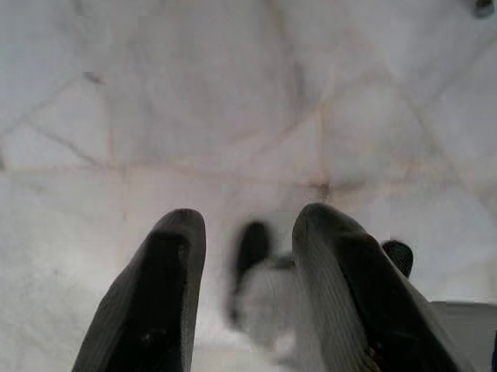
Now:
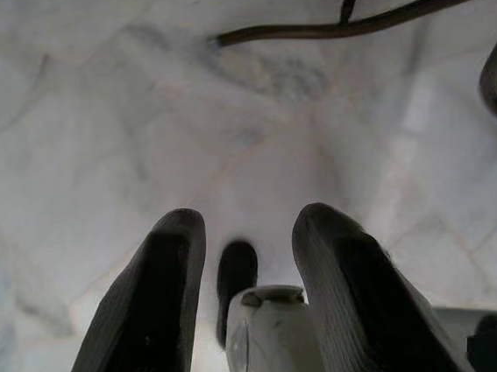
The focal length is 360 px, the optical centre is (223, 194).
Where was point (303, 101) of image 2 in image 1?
out of view
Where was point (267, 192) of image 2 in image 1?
[201, 40]
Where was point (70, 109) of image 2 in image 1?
out of view
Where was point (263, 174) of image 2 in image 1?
[198, 22]
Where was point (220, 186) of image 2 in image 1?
[155, 30]
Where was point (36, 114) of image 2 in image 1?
out of view
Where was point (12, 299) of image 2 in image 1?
out of view
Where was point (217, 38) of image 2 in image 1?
out of view
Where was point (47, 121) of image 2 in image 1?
out of view
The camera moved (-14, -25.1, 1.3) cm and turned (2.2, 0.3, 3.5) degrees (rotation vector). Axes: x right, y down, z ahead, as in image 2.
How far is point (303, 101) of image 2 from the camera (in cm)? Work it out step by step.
Same point in image 1: out of view, so can't triangulate
Estimated depth ~ 66.4 cm
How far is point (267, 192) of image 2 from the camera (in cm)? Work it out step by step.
Same point in image 1: (201, 40)
Lens distortion: small
Corrected for the turn = (201, 40) rotated by (-2.2, -0.3, -3.5) degrees = (191, 58)
Parallax in y = 58 - 192 = -134 px
Pixels from centre = 58 - 194 = -136 px
Depth = (focal length * move down - pixels from centre * move ahead) / parallax = (360 * (-25.1) - (-136) * 1.3) / (-134) = (-9036 - (-176.8)) / (-134) = -8859.2 / (-134) = 66.1 cm
